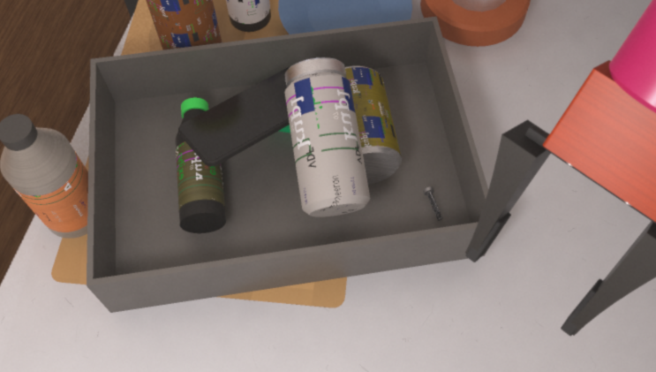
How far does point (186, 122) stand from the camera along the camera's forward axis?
718mm

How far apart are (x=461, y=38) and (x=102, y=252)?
18.75 inches

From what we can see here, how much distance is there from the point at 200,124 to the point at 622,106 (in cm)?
47.1

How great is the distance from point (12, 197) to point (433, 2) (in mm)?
908

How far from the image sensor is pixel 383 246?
2.128ft

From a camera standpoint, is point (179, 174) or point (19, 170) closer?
point (19, 170)

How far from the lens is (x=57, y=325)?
0.68 metres

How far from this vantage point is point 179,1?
72.7 centimetres

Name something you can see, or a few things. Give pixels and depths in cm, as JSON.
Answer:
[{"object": "bottle", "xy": [198, 182], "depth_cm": 70.1}, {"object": "bolt", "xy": [433, 201], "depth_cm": 72.9}, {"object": "jar", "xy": [325, 138], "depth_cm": 63.3}]

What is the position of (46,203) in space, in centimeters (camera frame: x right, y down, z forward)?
(-26.6, 1.7, 65.9)

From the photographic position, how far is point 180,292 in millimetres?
671

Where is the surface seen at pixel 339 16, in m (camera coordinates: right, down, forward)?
(0.014, -0.212, 0.864)

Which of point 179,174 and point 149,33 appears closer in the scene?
point 179,174

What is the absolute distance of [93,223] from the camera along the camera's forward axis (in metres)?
0.65

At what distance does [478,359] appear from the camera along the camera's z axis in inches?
25.99

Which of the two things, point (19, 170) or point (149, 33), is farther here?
point (149, 33)

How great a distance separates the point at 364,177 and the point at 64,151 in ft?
0.91

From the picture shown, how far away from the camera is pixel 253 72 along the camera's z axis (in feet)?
2.61
